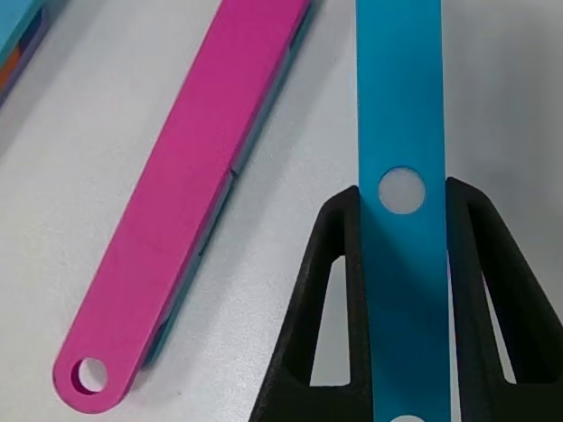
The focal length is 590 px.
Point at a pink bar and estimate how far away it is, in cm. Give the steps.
Location: (129, 300)
Edges: (149, 157), (221, 191)
Size in pixels = √((221 − 149)² + (191 − 157)²) = 80 px
True size ≈ 2.0 cm
Depth = focal length × true size / size in pixels = 590 × 2.0 / 80 = 14.8 cm
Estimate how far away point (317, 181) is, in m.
0.157
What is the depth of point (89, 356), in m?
0.148
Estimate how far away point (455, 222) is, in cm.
11.7
